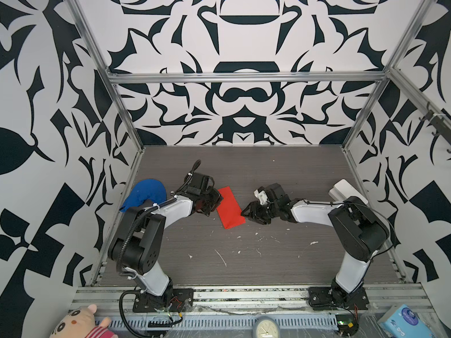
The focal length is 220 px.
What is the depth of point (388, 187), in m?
0.95
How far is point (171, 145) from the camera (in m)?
1.29
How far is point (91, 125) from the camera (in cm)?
86.8
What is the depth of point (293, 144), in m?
1.29
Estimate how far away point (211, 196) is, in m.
0.85
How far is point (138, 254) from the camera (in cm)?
46.1
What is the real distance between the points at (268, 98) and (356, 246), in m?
0.79
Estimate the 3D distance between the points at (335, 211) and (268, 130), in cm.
75.7
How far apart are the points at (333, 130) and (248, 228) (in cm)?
74.6
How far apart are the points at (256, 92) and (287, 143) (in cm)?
38.9
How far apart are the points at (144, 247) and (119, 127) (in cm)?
82.1
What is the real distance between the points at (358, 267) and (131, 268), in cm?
54.4
